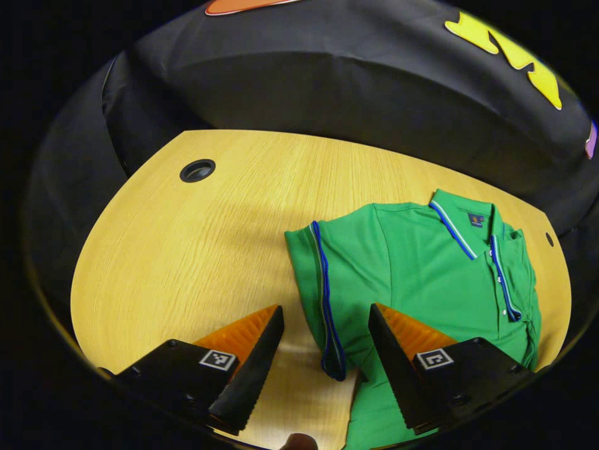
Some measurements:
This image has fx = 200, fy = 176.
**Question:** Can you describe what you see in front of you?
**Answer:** A green polo shirt with blue and white trim lies on a light wood table in front of my gripper's fingers, with black fabric bearing colourful shapes behind it.

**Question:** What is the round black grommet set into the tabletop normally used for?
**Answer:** It is normally used to pass cables through the desk.

**Question:** How much is the distance from the wooden table at pixel 182,250 to the green polo shirt at pixel 432,269? Answer in centimetres.
**Answer:** 24.9

**Question:** Depth reading at point 475,122? Answer in centimetres.
**Answer:** 19.6

**Question:** In terms of distance from the camera, by what margin does the green polo shirt at pixel 432,269 exceed point 269,319? Answer in centimetres.
**Answer:** 4.5

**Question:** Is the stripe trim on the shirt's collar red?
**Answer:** No, it's blue and white.

**Question:** i need the depth for the wooden table at pixel 182,250
Answer in centimetres.
**Answer:** 17.0

